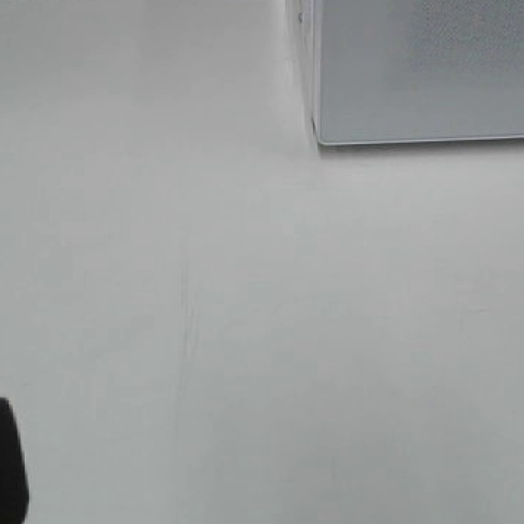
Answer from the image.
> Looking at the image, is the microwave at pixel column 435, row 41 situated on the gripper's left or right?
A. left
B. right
B
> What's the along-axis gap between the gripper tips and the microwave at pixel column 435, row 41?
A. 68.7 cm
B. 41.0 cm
B
